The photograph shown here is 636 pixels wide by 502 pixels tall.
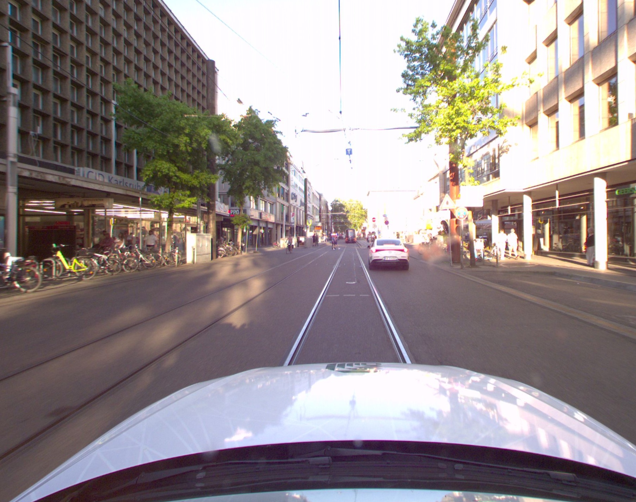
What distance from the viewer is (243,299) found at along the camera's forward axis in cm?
896

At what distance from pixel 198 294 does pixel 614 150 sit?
14.8 m

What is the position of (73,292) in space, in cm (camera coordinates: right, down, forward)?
(-654, 108, 996)

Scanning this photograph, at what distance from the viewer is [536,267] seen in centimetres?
1377

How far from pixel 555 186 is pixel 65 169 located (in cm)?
2349

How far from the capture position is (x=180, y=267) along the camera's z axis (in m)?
17.1

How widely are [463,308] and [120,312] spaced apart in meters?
7.19

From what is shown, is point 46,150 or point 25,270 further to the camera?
point 46,150

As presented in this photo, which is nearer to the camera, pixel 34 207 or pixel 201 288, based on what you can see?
pixel 201 288

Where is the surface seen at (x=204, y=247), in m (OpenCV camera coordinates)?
(-6.40, -0.22, 20.31)

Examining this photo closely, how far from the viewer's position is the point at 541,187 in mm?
16529

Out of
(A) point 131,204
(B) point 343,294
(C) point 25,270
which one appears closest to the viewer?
(B) point 343,294

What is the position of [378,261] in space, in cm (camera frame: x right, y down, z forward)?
(267, 43, 1455)

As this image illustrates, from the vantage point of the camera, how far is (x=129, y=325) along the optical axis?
660cm

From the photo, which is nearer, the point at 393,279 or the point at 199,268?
the point at 393,279

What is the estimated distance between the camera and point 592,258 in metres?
13.6

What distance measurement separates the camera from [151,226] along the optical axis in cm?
2483

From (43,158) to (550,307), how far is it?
19.8 m

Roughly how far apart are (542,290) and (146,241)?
814 inches

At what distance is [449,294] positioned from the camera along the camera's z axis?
867cm

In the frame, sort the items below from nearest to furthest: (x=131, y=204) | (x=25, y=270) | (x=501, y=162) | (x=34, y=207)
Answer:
(x=25, y=270) < (x=34, y=207) < (x=501, y=162) < (x=131, y=204)

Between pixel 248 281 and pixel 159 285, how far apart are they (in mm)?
2798

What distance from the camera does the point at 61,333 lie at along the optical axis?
6.06m
